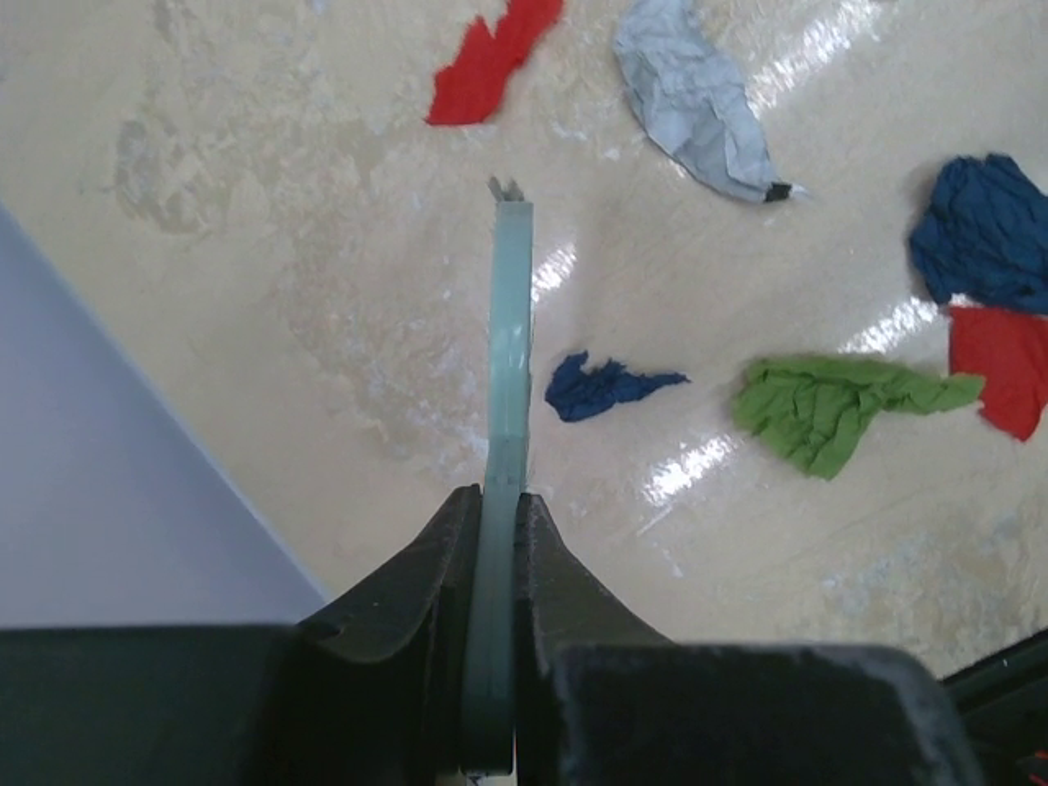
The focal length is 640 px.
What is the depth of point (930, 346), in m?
0.307
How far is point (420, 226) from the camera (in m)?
0.352
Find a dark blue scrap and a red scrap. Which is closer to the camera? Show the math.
Dark blue scrap: pixel (980, 238), depth: about 27.8 cm
Red scrap: pixel (470, 85), depth: about 32.8 cm
Comparison: 27.8 < 32.8
Closer: dark blue scrap
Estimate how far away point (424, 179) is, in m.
0.346
